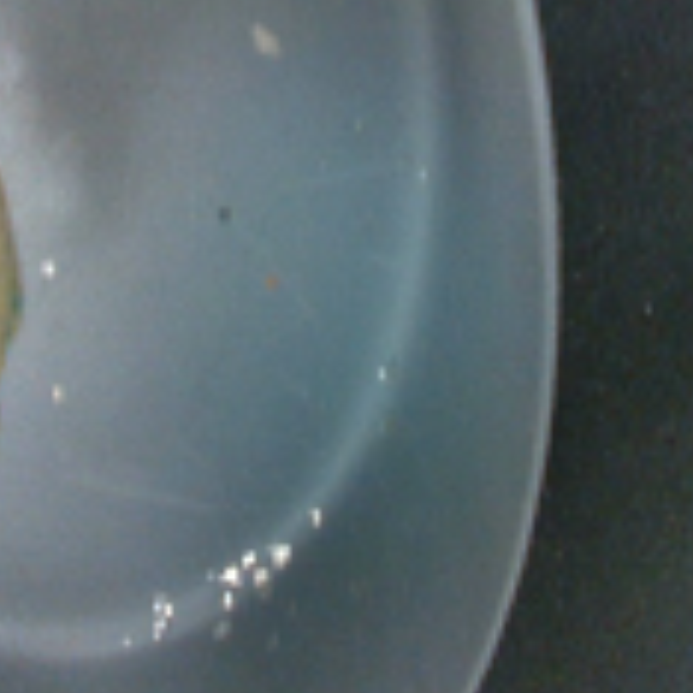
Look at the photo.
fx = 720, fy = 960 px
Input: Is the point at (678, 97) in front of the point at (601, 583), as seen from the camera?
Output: yes
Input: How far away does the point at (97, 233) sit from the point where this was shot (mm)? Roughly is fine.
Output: 92 mm
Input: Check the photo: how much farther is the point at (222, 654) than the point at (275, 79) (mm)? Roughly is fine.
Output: 24 mm
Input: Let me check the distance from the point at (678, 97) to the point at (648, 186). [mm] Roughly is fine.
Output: 8 mm
